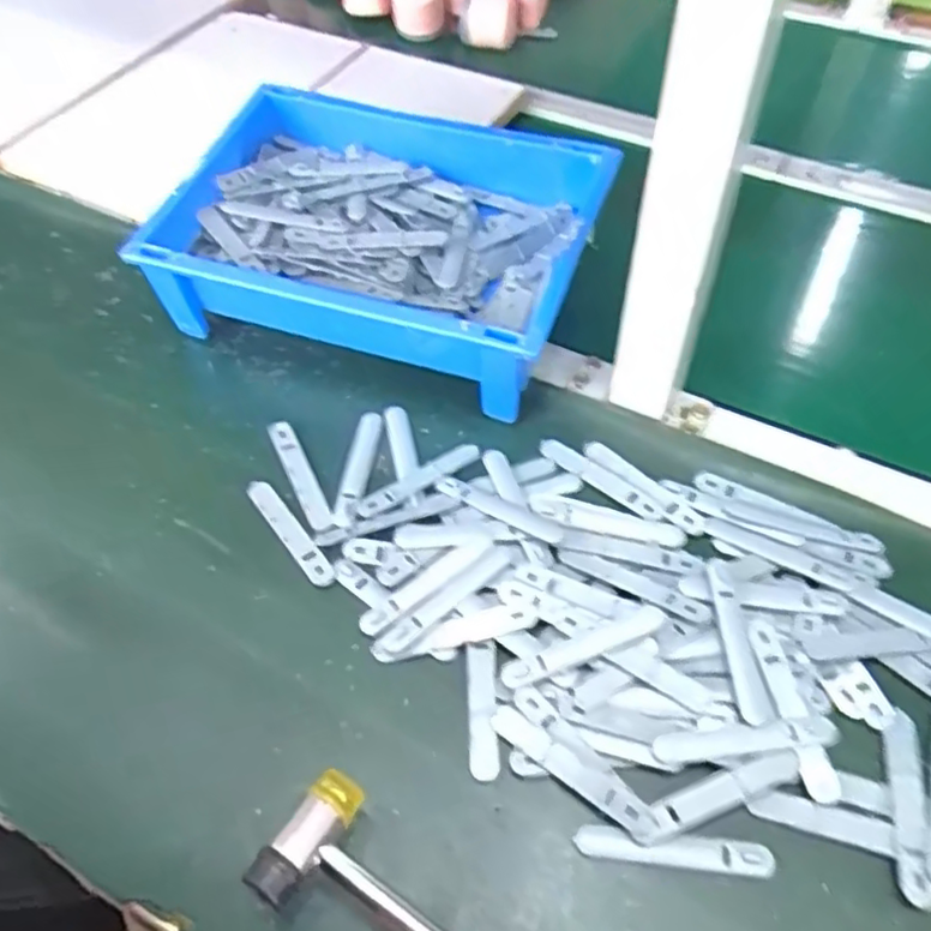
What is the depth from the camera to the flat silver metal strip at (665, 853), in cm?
37.7
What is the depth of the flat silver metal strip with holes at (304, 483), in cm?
52.1
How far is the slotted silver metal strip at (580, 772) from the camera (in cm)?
39.5
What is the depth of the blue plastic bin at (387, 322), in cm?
59.0
